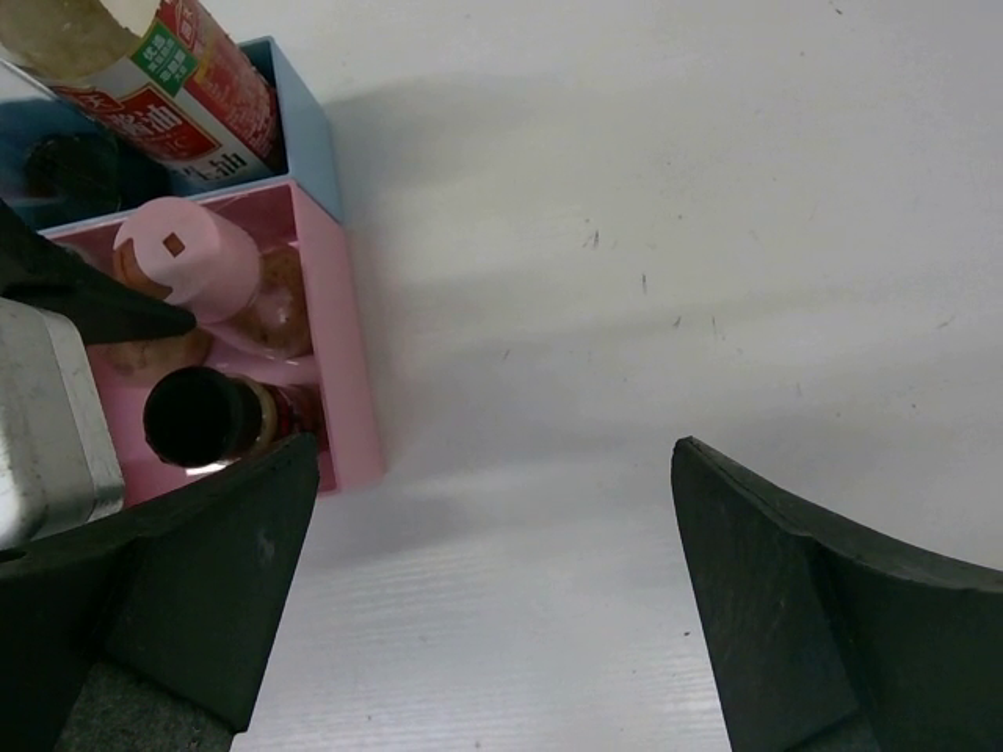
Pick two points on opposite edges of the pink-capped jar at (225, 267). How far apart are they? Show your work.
Actual size ≈ 4.4 cm
Edge pixels: (200, 323), (242, 230)
Size in pixels = sqrt((242 - 200)^2 + (323 - 230)^2) = 102 px
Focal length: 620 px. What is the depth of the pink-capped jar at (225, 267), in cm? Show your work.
Depth = focal length * actual size / size in pixels = 620 * 4.4 / 102 = 26.7 cm
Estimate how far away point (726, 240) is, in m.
0.34
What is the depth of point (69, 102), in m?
0.23
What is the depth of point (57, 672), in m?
0.07
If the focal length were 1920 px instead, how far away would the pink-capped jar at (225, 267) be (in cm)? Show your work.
Depth = focal length * actual size / size in pixels = 1920 * 4.4 / 102 = 82.8 cm
